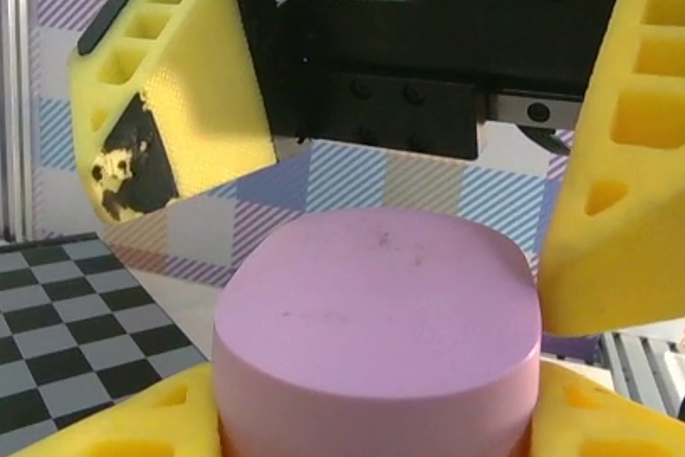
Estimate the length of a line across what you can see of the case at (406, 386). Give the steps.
Actual size ~ 3.5 cm
Opposite edges: (214, 378), (538, 392)
Apparent size = sqrt((538 - 214)**2 + (392 - 378)**2) = 324 px
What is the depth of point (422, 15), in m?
0.161
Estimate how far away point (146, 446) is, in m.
0.068
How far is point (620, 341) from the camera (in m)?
0.716
